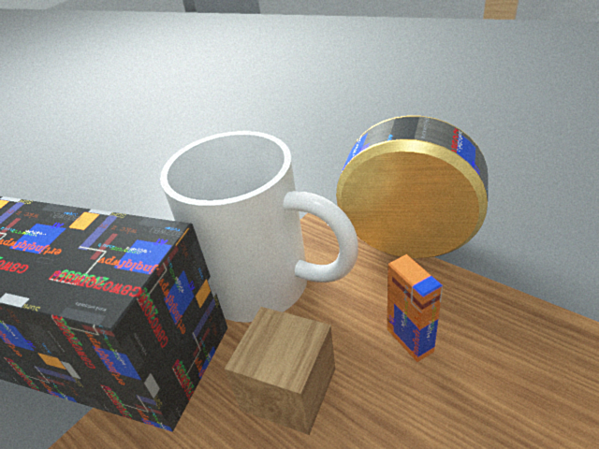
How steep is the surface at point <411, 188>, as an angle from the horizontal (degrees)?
90°
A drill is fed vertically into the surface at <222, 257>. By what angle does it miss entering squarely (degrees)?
90°
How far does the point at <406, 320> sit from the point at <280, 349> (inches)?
2.5 inches
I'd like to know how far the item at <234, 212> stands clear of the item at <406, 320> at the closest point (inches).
0.8 inches
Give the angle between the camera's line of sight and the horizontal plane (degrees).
40°
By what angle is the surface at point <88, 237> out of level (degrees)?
0°
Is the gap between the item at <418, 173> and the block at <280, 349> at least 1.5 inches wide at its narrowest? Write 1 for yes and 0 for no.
1
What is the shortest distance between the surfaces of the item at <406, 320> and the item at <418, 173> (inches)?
1.8 inches
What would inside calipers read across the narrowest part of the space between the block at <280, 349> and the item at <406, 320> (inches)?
1.4 inches
